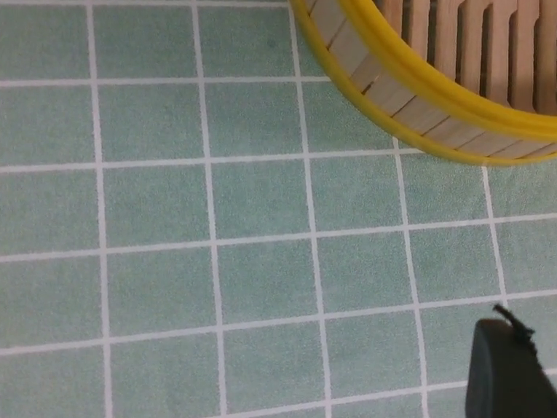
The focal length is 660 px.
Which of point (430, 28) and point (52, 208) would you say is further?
point (430, 28)

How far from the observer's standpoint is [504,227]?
1.106 ft

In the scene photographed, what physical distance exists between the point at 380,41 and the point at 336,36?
3.4 centimetres

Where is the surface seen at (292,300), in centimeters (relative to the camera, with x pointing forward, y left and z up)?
(31.1, -0.7, -4.3)

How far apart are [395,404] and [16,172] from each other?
204 mm

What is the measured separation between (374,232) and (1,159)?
6.89 inches

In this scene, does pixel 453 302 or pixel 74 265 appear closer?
pixel 74 265

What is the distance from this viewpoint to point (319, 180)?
1.062ft

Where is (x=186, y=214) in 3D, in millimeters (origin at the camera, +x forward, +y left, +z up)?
(310, 43, -3)

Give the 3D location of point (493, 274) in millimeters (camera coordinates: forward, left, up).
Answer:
(332, -110, -34)

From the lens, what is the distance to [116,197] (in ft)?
1.003

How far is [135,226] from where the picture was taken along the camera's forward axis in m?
0.305

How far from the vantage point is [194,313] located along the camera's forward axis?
30.3 cm

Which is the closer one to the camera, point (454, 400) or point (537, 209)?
point (454, 400)

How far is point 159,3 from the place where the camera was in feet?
1.067

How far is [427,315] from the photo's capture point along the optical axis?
0.322m

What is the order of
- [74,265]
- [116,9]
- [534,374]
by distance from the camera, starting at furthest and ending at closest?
[116,9], [74,265], [534,374]

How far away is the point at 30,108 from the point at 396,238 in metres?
0.182

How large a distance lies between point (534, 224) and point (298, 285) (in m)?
0.132

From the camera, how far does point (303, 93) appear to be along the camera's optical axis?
0.330 meters

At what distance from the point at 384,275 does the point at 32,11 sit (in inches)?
8.19

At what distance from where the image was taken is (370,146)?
0.332m

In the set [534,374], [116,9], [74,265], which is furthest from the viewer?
[116,9]
